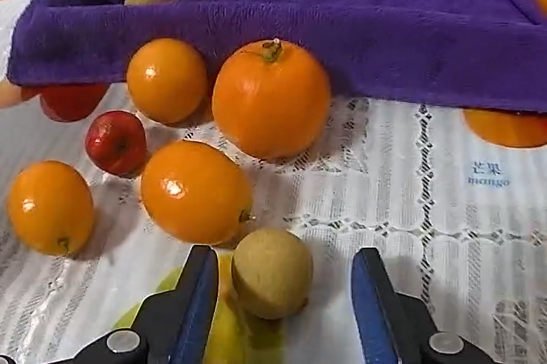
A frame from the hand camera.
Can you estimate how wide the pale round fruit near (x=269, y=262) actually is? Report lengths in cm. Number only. 2.2
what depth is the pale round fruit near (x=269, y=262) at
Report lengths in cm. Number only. 11.6
